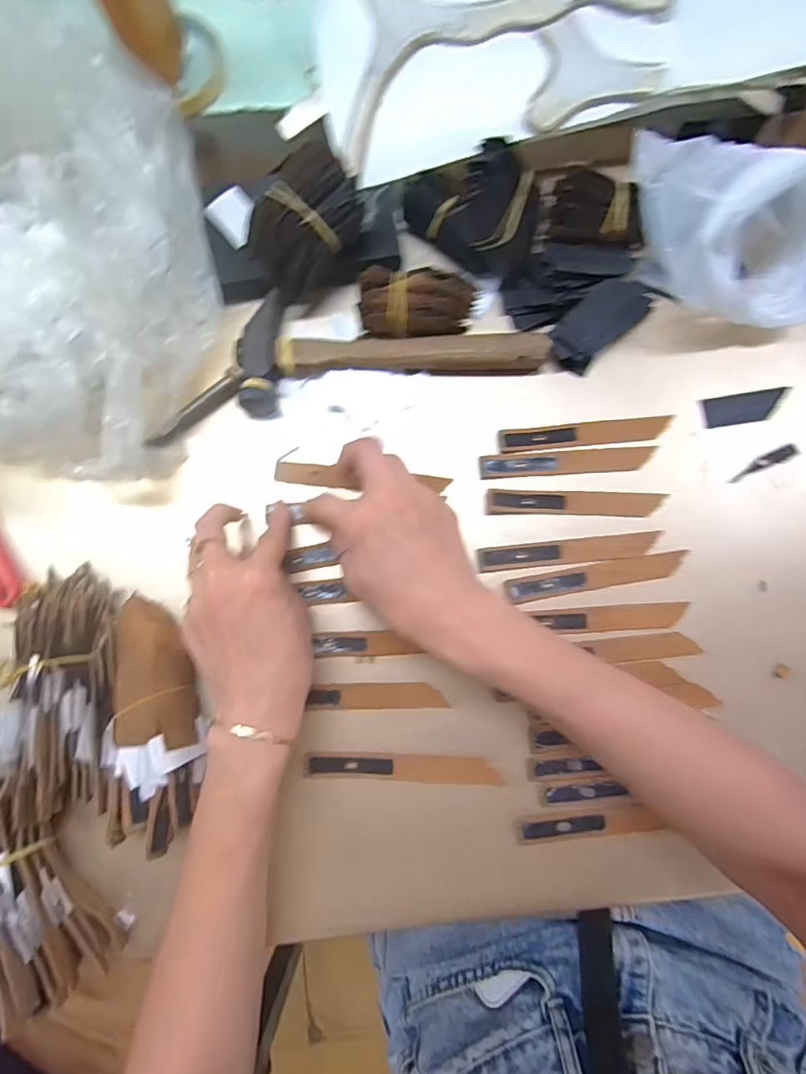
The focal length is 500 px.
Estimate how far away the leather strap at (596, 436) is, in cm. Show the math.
Edge pixels: (498, 442), (667, 428)
True size ≈ 12.2 cm
Size in the image = √((667 - 498)² + (442 - 428)²) = 170 px
Distance = focal length × true size / size in the image = 500 × 12.2 / 170 = 35.9 cm
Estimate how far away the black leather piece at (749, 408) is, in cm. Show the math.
Edge pixels: (699, 406), (787, 392)
True size ≈ 6.6 cm
Size in the image = √((787 - 699)² + (406 - 392)²) = 89 px
Distance = focal length × true size / size in the image = 500 × 6.6 / 89 = 37.1 cm
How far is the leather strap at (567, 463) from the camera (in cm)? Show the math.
Edge pixels: (479, 467), (650, 457)
True size ≈ 12.3 cm
Size in the image = √((650 - 479)² + (467 - 457)²) = 171 px
Distance = focal length × true size / size in the image = 500 × 12.3 / 171 = 36.0 cm
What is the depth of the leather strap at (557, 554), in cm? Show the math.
Edge pixels: (476, 561), (655, 543)
True size ≈ 12.4 cm
Size in the image = √((655 - 476)² + (561 - 543)²) = 180 px
Distance = focal length × true size / size in the image = 500 × 12.4 / 180 = 34.4 cm
